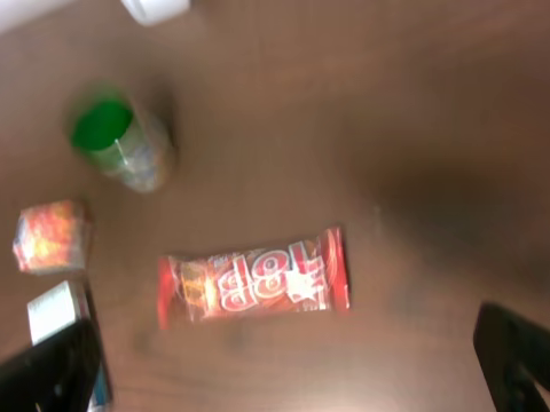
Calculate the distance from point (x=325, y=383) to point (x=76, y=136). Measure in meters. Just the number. 0.301
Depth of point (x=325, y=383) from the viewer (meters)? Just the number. 0.276
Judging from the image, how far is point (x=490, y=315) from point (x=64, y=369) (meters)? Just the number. 0.098
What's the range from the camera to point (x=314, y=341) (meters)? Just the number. 0.288
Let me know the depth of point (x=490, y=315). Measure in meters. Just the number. 0.088
